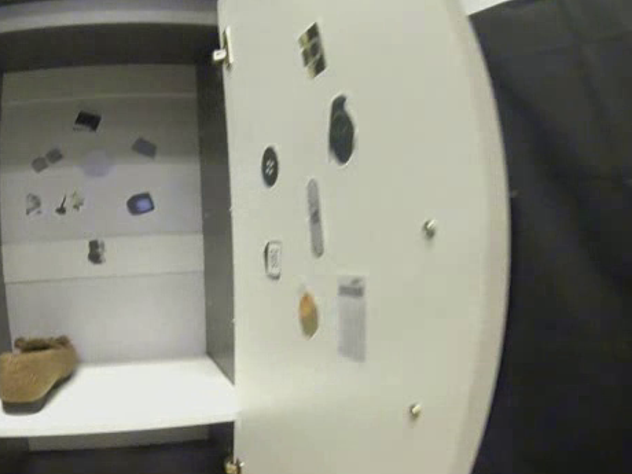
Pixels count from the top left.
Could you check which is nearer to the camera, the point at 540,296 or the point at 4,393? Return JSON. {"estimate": "point at 4,393"}
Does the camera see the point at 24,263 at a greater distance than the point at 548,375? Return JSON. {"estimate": false}
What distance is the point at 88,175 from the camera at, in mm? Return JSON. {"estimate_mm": 688}
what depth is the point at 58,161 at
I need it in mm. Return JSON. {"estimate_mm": 666}
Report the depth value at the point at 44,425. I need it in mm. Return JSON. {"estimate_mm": 382}
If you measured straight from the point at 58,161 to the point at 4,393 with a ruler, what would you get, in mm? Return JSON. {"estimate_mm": 462}
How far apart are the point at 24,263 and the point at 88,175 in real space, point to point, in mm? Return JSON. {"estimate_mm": 204}
